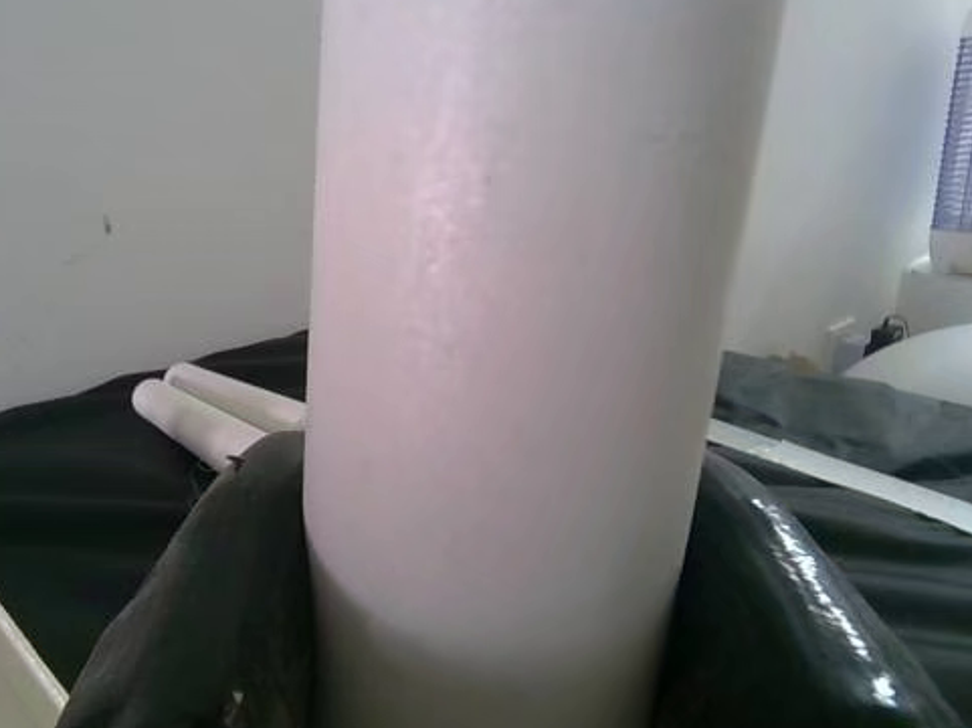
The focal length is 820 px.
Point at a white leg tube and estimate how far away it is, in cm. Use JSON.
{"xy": [544, 87], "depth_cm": 5.6}
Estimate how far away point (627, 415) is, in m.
0.060
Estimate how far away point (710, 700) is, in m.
0.064
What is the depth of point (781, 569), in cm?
6.4
